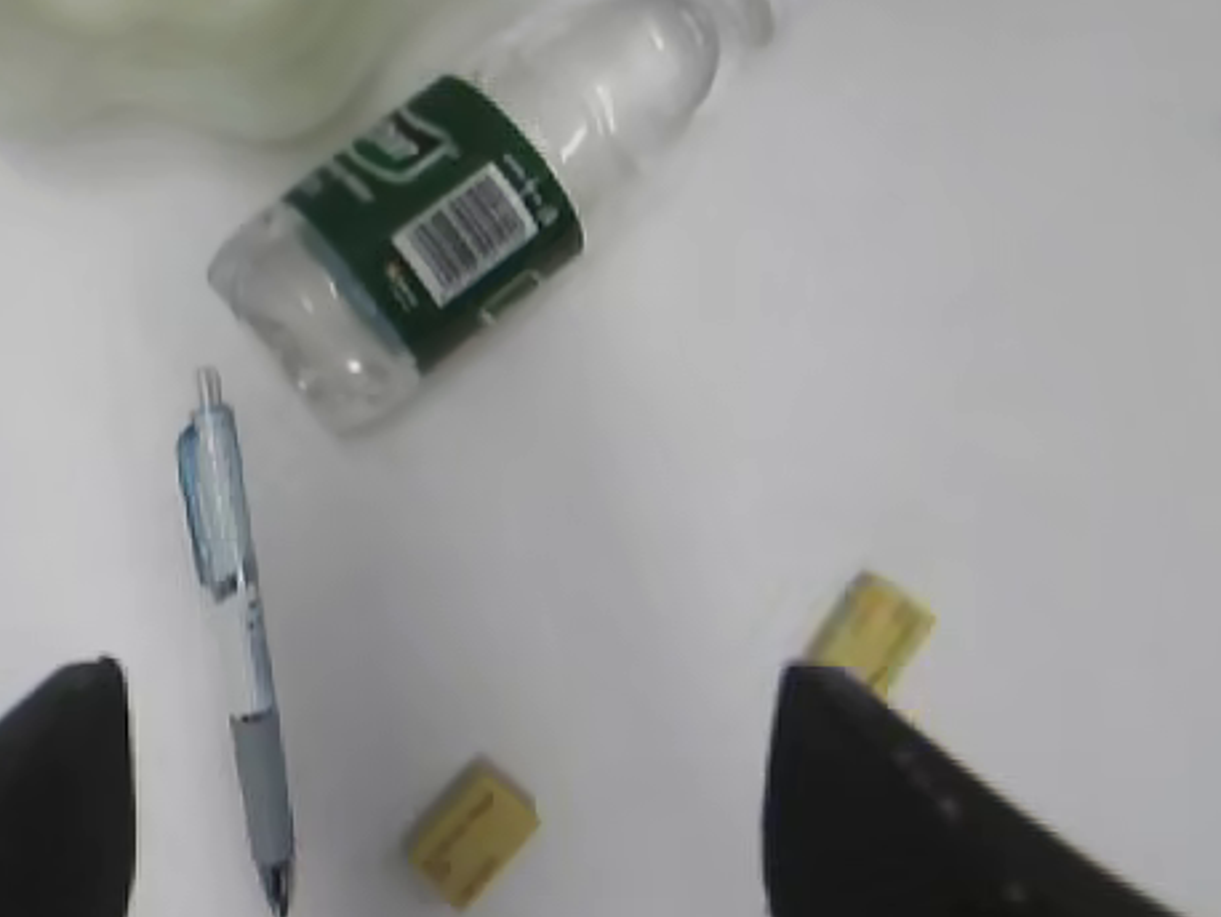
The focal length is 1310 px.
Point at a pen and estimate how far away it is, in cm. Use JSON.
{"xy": [214, 486], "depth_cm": 34.8}
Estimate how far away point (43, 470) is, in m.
0.35
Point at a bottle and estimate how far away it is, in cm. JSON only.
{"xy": [398, 254], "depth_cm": 30.6}
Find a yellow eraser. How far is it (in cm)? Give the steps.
Location: (481, 825)
Opposite edges: (429, 882), (514, 785)
Apparent size = √((514 − 429)² + (882 − 785)²) = 129 px
Actual size ≈ 3.3 cm
Distance = focal length × actual size / apparent size = 1310 × 3.3 / 129 = 33.5 cm
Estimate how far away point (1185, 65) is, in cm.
39.0
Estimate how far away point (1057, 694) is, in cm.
37.8
